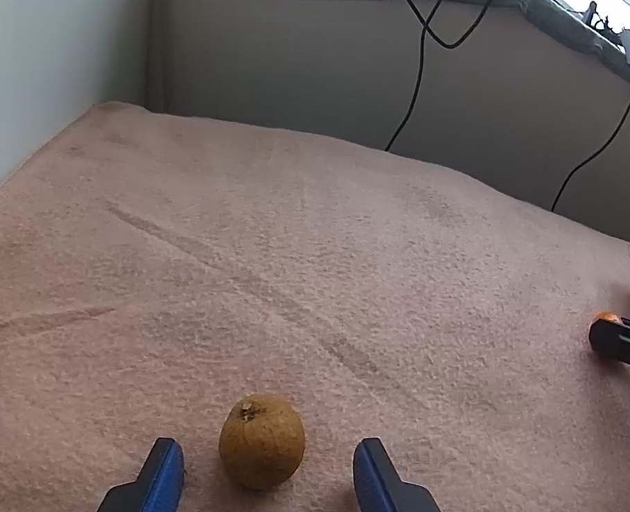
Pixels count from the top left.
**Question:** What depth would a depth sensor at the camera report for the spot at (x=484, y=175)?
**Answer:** In camera coordinates, the spot at (x=484, y=175) has a depth of 48.6 cm.

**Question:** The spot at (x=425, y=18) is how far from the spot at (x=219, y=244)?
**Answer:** distance from the spot at (x=219, y=244) to the spot at (x=425, y=18) is roughly 34.7 cm

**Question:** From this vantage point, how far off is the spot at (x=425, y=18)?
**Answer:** The spot at (x=425, y=18) sits 38.0 cm from the camera.

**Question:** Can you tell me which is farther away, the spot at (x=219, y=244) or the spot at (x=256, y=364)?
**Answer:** Of the spot at (x=219, y=244) and the spot at (x=256, y=364), the one with the larger depth is the spot at (x=219, y=244).

